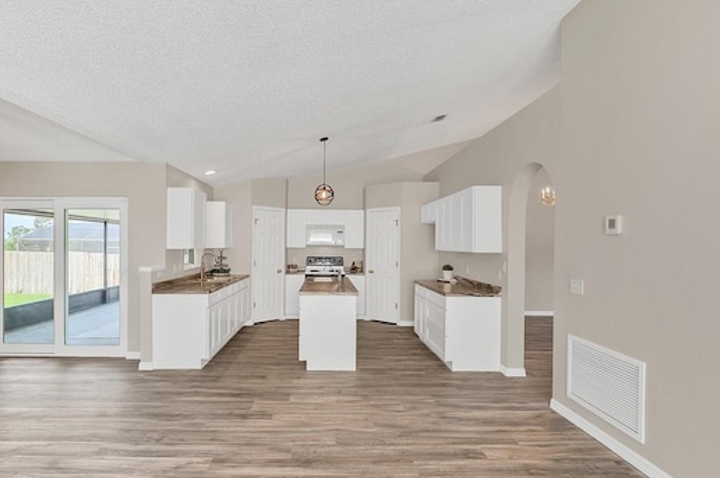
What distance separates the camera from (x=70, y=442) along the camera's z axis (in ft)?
9.13

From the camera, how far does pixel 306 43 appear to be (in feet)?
9.16

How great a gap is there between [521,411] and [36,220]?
619cm

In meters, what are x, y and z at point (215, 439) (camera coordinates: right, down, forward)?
(-1.11, 1.54, 2.93)

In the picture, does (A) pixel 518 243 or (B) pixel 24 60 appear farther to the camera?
(A) pixel 518 243

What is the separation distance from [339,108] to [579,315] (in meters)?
2.93

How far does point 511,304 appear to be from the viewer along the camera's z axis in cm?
483

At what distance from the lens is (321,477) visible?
8.22 ft

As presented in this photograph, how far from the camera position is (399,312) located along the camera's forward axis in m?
7.57

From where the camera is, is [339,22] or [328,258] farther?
[328,258]

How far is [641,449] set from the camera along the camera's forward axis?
2.81 meters

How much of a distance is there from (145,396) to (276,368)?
149cm

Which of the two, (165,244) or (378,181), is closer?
(165,244)

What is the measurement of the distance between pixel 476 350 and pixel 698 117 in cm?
326

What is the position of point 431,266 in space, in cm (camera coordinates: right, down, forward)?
(131, 53, 762)

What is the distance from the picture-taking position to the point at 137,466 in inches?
99.3

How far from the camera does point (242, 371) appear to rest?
4571 millimetres

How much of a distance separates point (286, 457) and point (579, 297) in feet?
8.76

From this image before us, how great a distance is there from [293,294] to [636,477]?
20.1ft

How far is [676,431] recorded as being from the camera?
256cm

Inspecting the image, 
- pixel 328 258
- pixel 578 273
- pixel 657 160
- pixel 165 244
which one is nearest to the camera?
pixel 657 160

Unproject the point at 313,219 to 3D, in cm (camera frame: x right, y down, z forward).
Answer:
(-100, -40, 820)

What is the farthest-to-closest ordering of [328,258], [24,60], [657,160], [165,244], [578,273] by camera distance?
1. [328,258]
2. [165,244]
3. [578,273]
4. [657,160]
5. [24,60]
